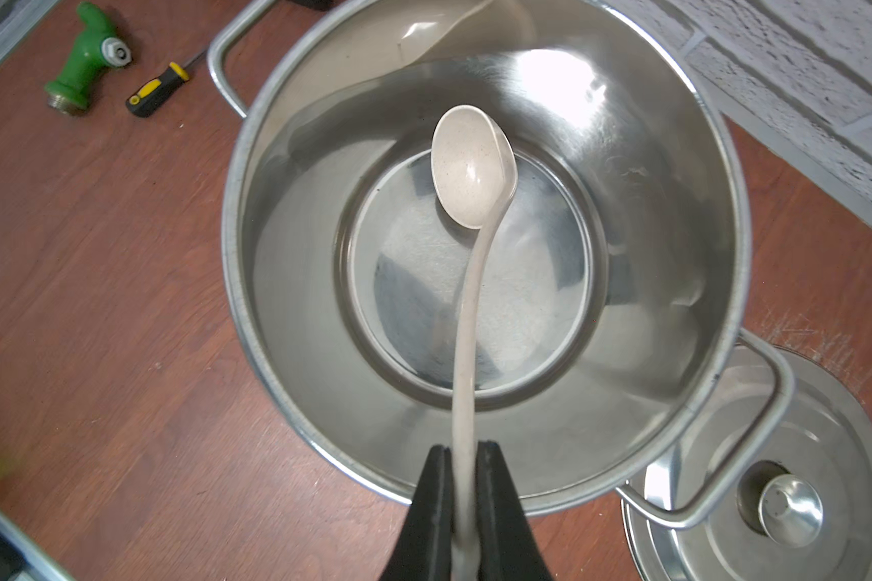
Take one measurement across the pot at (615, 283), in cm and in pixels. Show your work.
Real size ≈ 25.7 cm
Opposite edges: (222, 249), (750, 249)
Size in the image = 750 - 222 = 528 px
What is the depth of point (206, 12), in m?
0.351
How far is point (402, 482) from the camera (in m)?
0.157
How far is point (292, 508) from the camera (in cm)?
30.5
